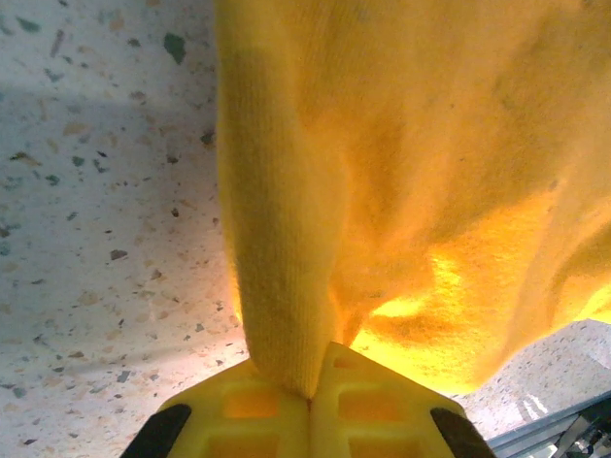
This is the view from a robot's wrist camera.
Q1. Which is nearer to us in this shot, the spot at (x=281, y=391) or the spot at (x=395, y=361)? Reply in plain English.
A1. The spot at (x=281, y=391) is closer to the camera.

